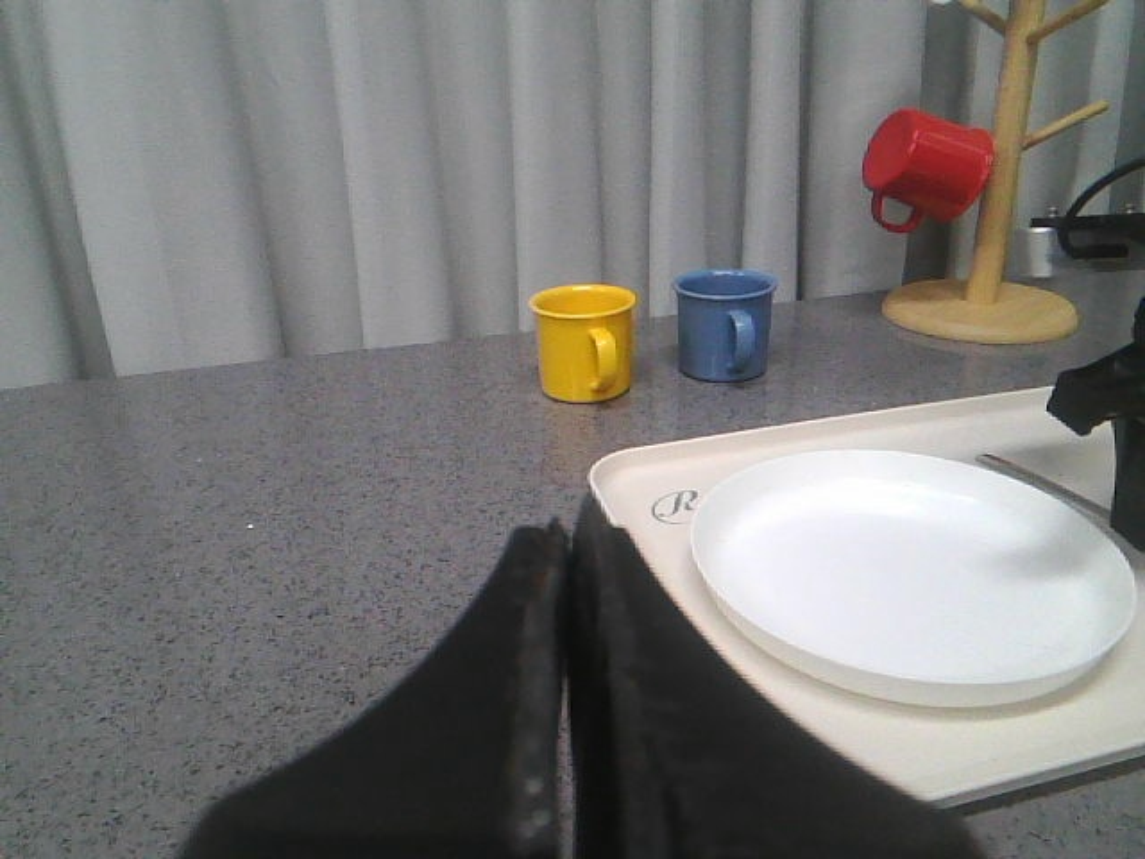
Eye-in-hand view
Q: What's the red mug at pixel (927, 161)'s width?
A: I'd estimate 9.6 centimetres.
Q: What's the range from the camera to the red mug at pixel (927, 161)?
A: 68.0 centimetres or so.
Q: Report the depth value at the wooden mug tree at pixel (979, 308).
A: Looks like 75.8 centimetres.
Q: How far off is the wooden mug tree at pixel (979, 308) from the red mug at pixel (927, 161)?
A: roughly 15.2 centimetres
